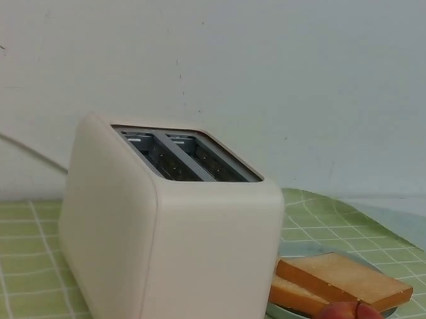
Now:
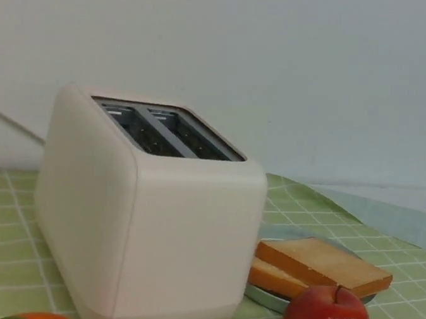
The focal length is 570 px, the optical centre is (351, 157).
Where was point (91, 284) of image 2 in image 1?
[116, 311]
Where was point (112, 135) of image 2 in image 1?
[129, 164]
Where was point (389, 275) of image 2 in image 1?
[409, 288]
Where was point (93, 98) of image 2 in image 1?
[112, 126]
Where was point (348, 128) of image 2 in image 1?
[363, 141]
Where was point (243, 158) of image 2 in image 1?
[260, 178]
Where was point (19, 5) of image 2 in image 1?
[36, 39]
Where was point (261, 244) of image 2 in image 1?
[281, 262]
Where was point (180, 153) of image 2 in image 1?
[199, 177]
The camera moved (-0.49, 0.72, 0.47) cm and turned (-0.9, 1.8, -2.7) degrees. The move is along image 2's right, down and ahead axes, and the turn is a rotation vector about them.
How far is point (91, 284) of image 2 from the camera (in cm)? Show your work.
Same point in image 1: (116, 311)
Lens distortion: small
With the camera's turn undone = (116, 311) rotated by (0.9, -1.8, 2.7) degrees = (89, 292)
Parallax in y = 292 - 284 = 8 px, too small to triangulate
Depth ≈ 43.5 cm
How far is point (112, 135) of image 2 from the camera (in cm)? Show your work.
Same point in image 1: (129, 164)
Lens distortion: small
With the camera's turn undone = (129, 164) rotated by (0.9, -1.8, 2.7) degrees = (108, 144)
Parallax in y = 144 - 135 = 9 px, too small to triangulate
Depth ≈ 44.9 cm
